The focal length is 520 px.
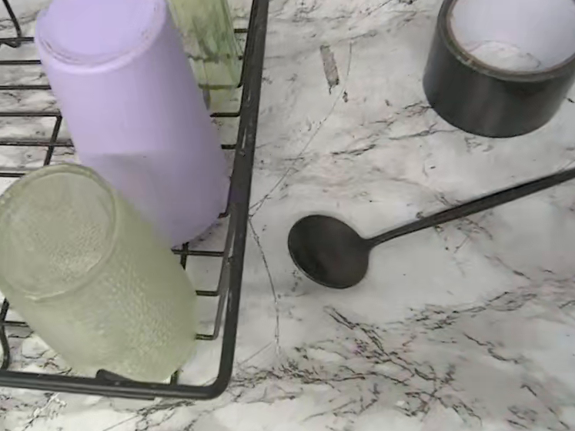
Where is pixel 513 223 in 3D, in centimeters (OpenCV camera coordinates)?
(13.8, 0.6, 34.1)

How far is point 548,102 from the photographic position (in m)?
0.350

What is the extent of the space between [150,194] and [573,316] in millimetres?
246

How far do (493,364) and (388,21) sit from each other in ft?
0.855

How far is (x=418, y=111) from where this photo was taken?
0.389 meters

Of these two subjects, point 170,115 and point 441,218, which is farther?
point 441,218

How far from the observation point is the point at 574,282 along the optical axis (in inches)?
12.61

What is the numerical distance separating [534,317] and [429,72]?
0.169 metres

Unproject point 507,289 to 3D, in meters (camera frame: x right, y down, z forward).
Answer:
(0.127, 0.041, 0.320)

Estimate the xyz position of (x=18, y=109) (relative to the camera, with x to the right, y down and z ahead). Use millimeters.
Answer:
(-225, -82, 412)

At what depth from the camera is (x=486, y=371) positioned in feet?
0.974

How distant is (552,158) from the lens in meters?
0.363

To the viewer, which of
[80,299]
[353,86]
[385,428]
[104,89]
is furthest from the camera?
[353,86]

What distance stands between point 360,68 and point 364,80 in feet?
0.038

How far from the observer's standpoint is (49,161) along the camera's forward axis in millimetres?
384

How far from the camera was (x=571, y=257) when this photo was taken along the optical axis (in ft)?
1.077

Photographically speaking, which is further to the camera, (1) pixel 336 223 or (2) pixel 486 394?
(1) pixel 336 223

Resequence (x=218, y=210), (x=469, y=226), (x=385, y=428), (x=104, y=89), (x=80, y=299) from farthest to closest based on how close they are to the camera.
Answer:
(x=469, y=226)
(x=218, y=210)
(x=385, y=428)
(x=104, y=89)
(x=80, y=299)

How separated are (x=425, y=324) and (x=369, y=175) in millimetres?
104

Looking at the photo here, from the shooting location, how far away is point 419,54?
1.360ft

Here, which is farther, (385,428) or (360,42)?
(360,42)

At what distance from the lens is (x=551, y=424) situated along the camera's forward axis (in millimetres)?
282

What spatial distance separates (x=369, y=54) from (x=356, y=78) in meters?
0.025
